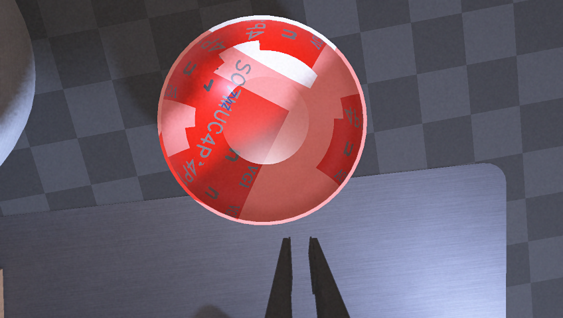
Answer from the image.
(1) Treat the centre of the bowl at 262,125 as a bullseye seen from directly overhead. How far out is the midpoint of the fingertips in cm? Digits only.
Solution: 5.1
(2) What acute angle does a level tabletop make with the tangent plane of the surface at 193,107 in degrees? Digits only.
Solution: 48
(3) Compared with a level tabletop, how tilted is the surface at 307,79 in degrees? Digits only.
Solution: 39
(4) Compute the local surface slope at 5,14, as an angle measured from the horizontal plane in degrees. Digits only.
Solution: 74
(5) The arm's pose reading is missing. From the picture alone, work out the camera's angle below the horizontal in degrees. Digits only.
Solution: 80
